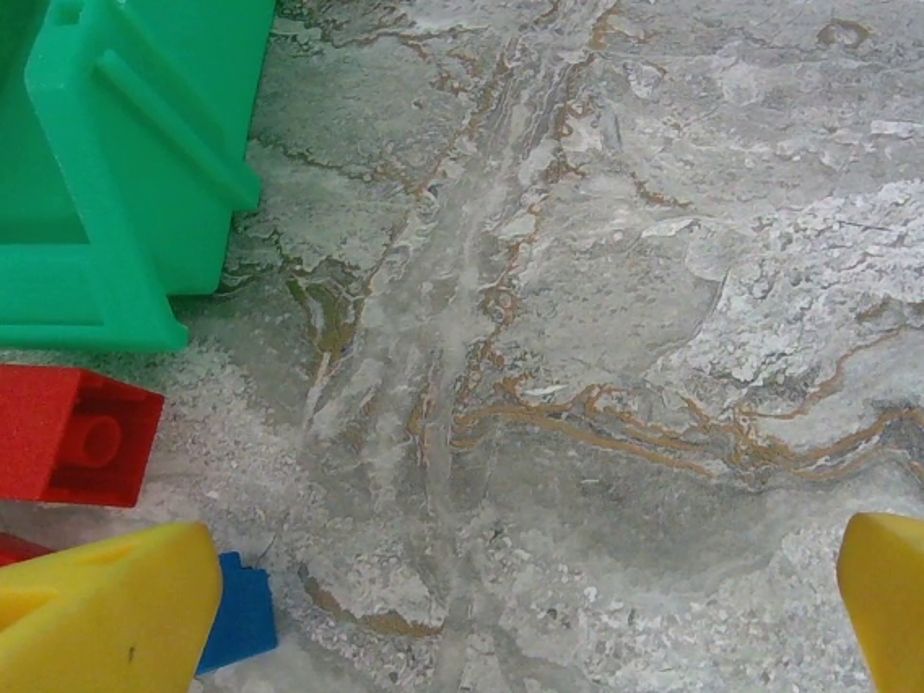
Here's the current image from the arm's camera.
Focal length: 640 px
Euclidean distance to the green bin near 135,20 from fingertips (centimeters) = 13.9
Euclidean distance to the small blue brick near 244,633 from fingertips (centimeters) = 9.2
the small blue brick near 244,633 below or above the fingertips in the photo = below
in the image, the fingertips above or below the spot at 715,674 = above
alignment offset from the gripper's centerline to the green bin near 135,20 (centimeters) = left 8.6 and up 7.1
